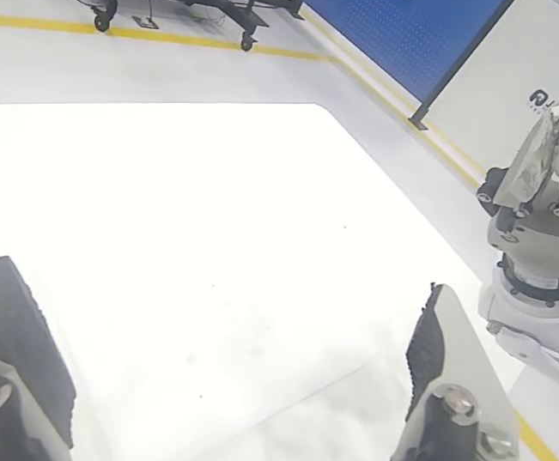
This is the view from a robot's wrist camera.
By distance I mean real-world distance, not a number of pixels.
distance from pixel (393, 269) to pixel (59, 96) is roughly 1.49 m
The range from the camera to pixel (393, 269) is 0.61 m.
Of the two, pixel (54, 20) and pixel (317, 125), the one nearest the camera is pixel (317, 125).
